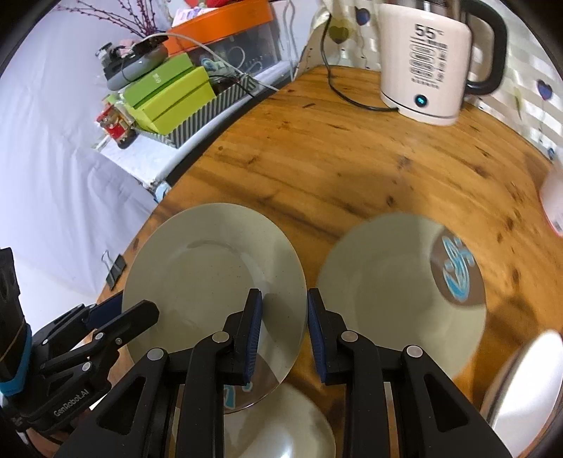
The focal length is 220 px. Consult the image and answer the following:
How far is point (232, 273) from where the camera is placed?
0.143 m

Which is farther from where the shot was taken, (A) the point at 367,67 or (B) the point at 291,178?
(A) the point at 367,67

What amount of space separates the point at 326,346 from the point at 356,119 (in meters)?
0.300

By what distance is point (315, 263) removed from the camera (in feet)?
0.620

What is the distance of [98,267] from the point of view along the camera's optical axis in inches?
34.00

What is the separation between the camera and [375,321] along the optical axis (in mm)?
148

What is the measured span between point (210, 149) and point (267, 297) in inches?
10.78

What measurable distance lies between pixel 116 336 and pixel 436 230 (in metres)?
0.256

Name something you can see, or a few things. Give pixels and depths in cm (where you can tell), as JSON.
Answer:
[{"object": "white kettle", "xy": [422, 67]}, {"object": "wooden table", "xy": [352, 159], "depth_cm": 23.2}]

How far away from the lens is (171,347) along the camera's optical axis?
131 mm

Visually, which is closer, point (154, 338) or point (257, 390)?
point (257, 390)

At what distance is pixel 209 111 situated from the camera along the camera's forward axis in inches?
13.77

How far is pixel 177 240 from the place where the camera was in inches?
6.23

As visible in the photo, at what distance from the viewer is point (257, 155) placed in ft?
0.893

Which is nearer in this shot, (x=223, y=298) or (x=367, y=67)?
(x=223, y=298)

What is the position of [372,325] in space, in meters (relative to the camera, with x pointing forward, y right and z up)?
(0.147, 0.070, -0.067)

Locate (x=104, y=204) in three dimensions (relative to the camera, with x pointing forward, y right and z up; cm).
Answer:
(78.8, -86.4, 16.9)

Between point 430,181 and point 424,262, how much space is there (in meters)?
0.106
